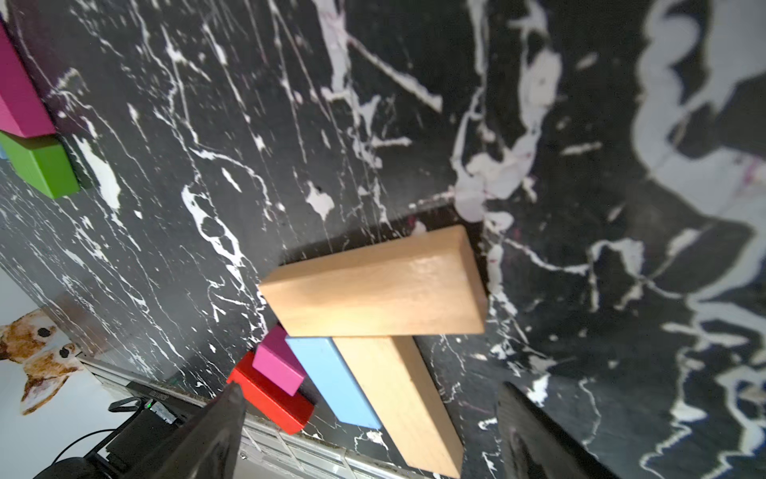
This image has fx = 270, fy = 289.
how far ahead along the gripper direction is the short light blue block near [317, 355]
1.1 in
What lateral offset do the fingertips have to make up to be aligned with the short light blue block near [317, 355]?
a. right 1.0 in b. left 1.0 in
b
